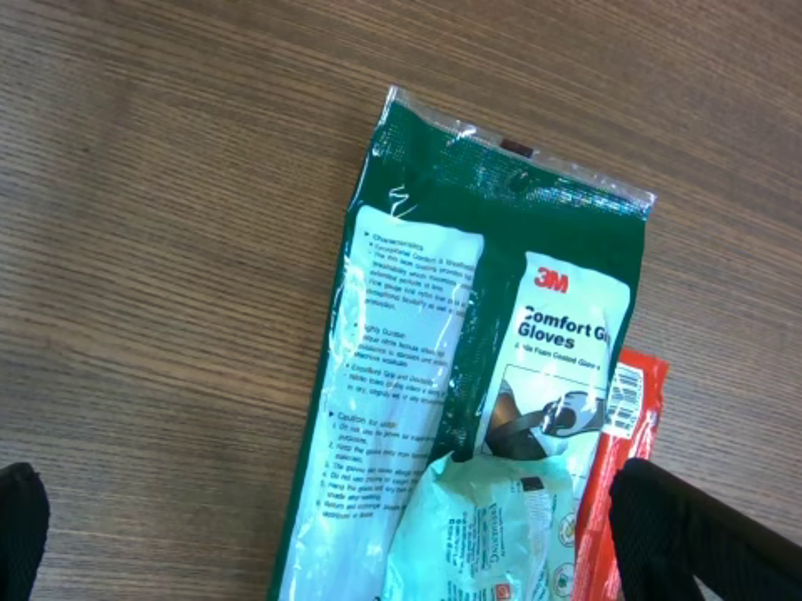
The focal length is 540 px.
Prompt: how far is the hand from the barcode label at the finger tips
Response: 194 millimetres

